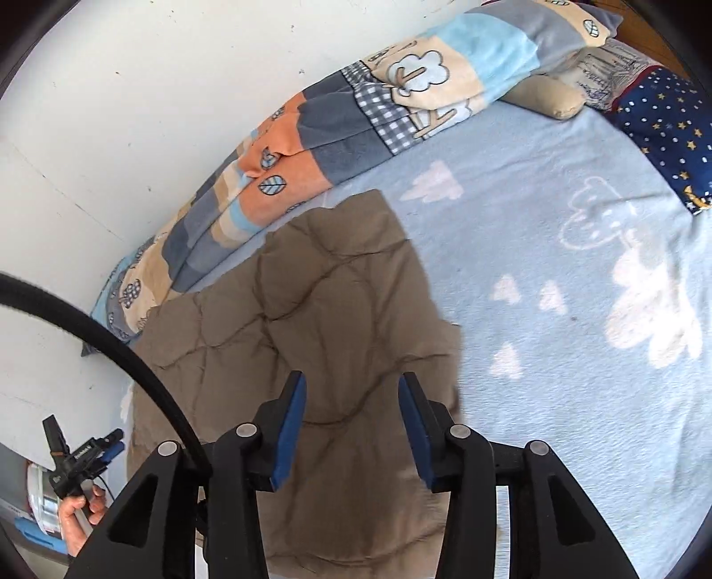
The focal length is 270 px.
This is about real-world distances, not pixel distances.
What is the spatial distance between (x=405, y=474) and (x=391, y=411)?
0.04m

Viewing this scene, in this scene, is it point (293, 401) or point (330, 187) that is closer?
point (293, 401)

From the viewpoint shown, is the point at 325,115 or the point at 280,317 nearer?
the point at 280,317

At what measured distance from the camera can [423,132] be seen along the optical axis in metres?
0.38

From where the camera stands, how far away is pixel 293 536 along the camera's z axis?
12.5 cm

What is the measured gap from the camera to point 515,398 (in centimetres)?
17.4

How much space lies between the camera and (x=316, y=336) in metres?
0.19

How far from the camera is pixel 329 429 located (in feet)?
0.55

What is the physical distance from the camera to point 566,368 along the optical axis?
0.16 metres

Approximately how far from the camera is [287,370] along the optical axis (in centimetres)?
19.2

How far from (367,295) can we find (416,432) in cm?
11.7

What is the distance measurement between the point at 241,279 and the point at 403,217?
221 millimetres

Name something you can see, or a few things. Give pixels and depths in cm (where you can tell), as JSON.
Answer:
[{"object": "dark blue pillow", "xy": [663, 129]}, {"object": "beige soft toy", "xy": [552, 98]}, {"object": "pale blue blanket", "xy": [556, 223], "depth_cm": 21.3}, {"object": "black cable", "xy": [111, 343]}]

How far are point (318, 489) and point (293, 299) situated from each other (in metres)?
0.14

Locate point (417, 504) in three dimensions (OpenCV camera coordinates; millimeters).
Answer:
(33, 98, 107)

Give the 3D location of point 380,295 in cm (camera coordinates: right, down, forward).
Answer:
(2.0, -0.8, 18.6)

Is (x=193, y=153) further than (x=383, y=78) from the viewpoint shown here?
Yes

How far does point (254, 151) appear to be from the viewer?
0.44 metres
